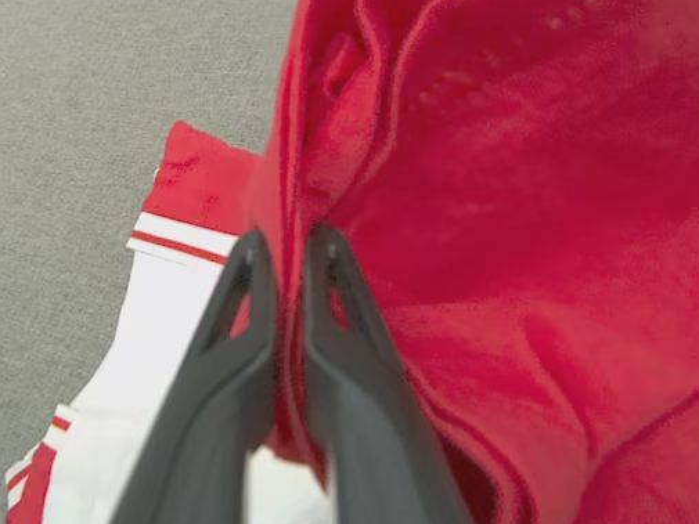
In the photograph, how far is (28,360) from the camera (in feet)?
0.954

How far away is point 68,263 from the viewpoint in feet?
1.008

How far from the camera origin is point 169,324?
268 millimetres

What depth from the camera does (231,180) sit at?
28.8cm

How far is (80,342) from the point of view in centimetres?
28.5

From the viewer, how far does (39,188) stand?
1.106 ft

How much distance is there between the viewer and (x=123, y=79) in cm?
35.8

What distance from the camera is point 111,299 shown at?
289 mm

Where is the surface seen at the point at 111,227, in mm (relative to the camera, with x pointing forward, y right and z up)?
(308, -111, 16)

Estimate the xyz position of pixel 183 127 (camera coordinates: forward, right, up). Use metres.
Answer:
(0.315, -0.079, 0.064)

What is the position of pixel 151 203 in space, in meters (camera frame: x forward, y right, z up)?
(0.301, -0.090, 0.026)

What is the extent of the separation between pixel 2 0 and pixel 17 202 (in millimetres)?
226

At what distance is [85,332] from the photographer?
286 mm
